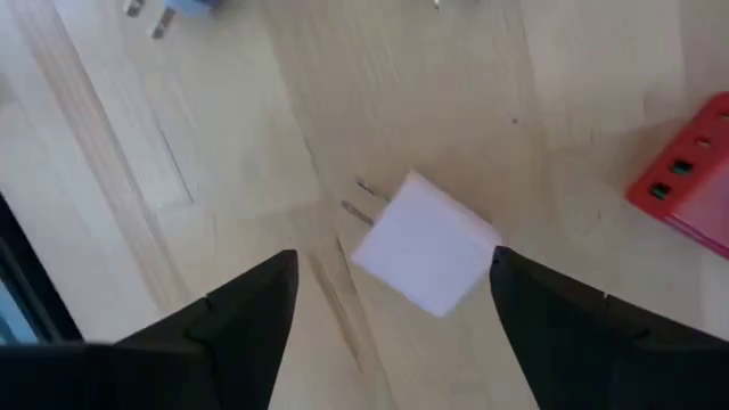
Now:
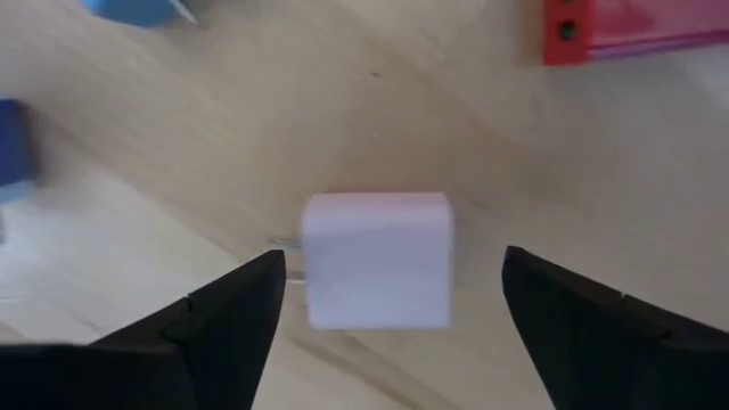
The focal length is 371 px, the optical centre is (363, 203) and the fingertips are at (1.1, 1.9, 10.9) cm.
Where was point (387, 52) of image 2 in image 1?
[534, 115]
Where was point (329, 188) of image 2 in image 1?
[426, 173]
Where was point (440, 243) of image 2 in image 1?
[475, 260]
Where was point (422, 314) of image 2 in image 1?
[434, 299]
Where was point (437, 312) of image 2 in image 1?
[445, 304]
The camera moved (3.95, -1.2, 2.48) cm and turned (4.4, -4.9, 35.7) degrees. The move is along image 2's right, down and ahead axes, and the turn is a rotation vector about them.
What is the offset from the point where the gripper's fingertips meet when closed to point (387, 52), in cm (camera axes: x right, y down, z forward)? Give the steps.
In image 1: (534, 115)
Lens distortion: small
With the camera's turn undone = (534, 115) rotated by (-4.4, 4.9, -35.7) degrees = (490, 47)
Shift in x = 490 - 387 = 103 px
Pixels from centre = 490 - 363 = 127 px
Depth = (focal length * move right - pixels from centre * move ahead) / shift = (371 * 3.95 - 127 * 2.48) / 103 = (1465.45 - 314.96) / 103 = 1150.49 / 103 = 11.2 cm
Right of the camera = (x - centre x) * depth / focal length = (387 - 363) * 11.2 / 371 = 0.7 cm
Down from the camera = (y - centre y) * depth / focal length = (52 - 203) * 11.2 / 371 = -4.6 cm
From the fingertips = (right, down, depth) - fingertips = (0.7, -4.6, 11.2) - (1.1, 1.9, 10.9) = (-0.4, -6.5, 0.3) cm
Between the fingers? no
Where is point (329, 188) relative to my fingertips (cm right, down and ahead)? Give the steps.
In image 1: (426, 173)
Lens distortion: small
With the camera's turn undone = (426, 173) rotated by (-4.4, 4.9, -35.7) degrees = (435, 159)
Shift in x = 435 - 329 = 106 px
Pixels from centre = 435 - 363 = 72 px
Depth = (focal length * move right - pixels from centre * move ahead) / shift = (371 * 3.95 - 72 * 2.48) / 106 = (1465.45 - 178.56) / 106 = 1286.89 / 106 = 12.1 cm
Right of the camera = (x - centre x) * depth / focal length = (329 - 363) * 12.1 / 371 = -1.1 cm
Down from the camera = (y - centre y) * depth / focal length = (188 - 203) * 12.1 / 371 = -0.5 cm
From the fingertips = (right, down, depth) - fingertips = (-1.1, -0.5, 12.1) - (1.1, 1.9, 10.9) = (-2.2, -2.4, 1.2) cm
Between the fingers? no
